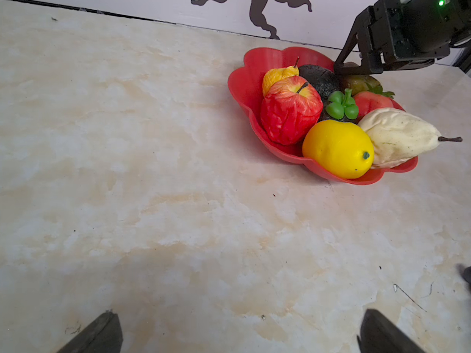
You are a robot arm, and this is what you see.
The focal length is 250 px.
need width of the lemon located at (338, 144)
2.8 inches
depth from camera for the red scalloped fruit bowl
14.7 inches
